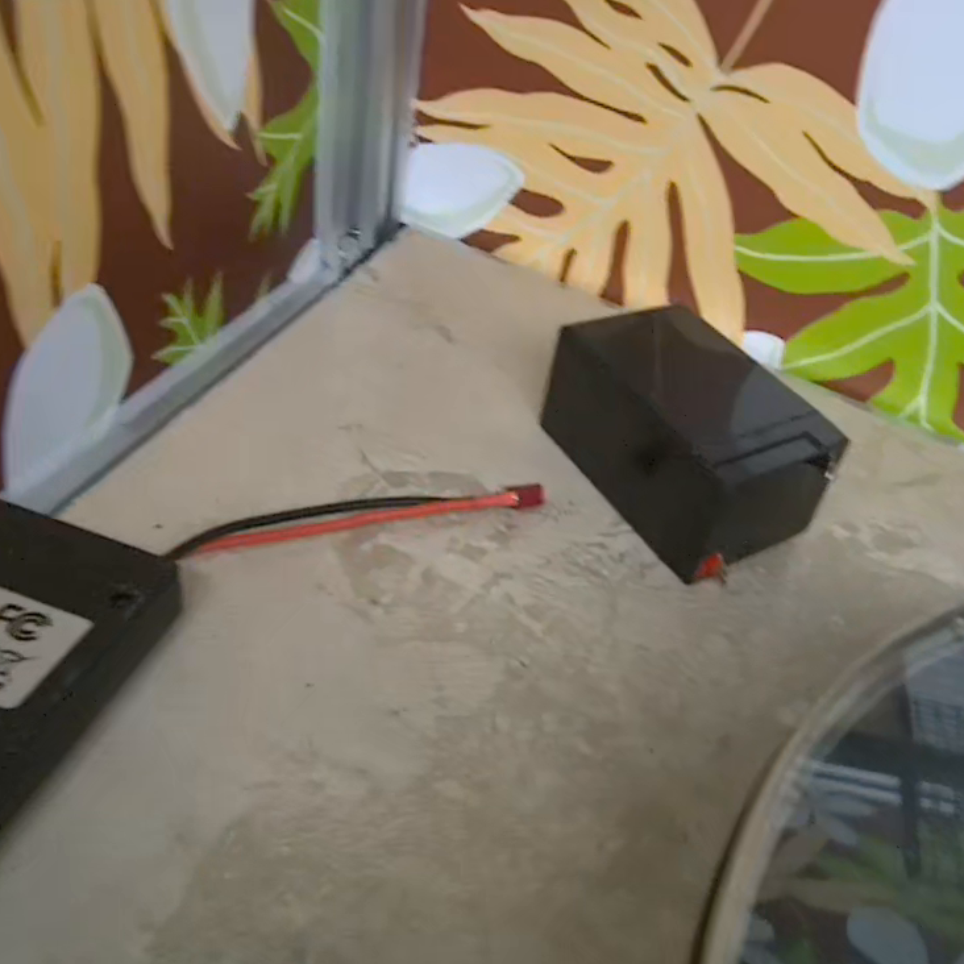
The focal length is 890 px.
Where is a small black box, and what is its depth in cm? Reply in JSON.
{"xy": [702, 447], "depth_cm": 31.3}
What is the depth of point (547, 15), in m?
0.436
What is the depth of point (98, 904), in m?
0.210
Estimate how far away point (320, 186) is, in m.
0.487
